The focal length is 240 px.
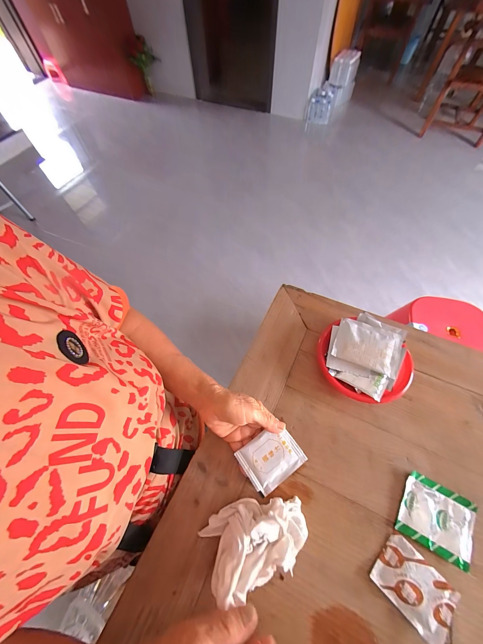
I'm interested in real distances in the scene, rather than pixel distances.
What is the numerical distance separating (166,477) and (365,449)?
281mm

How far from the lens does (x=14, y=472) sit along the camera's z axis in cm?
15.7

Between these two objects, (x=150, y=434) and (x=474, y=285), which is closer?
(x=150, y=434)

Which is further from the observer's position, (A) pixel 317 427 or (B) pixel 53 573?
(A) pixel 317 427

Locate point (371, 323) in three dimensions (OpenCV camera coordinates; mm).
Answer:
(221, 3, 404)

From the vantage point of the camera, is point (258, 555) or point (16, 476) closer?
point (16, 476)

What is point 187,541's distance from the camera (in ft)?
0.99

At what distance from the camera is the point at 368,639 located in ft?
0.83

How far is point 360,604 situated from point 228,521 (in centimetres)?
16.7

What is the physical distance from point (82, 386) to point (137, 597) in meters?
0.27

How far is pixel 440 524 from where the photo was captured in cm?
29.4

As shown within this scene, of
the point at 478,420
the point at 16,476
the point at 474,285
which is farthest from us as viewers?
the point at 474,285

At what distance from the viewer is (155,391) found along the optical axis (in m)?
0.30

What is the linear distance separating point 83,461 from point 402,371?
0.42 metres

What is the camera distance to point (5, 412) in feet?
0.53

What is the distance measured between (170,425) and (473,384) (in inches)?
18.72

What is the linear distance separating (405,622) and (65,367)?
43.6 centimetres

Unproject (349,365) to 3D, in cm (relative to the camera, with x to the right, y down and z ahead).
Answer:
(17.0, 6.9, 37.4)

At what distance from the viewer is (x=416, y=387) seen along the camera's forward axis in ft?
1.24

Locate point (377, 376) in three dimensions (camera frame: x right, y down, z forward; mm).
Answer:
(207, 84, 362)

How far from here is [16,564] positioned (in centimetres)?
16.7

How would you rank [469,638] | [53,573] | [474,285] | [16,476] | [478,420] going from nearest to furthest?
1. [16,476]
2. [53,573]
3. [469,638]
4. [478,420]
5. [474,285]

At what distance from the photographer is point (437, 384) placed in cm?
38.2
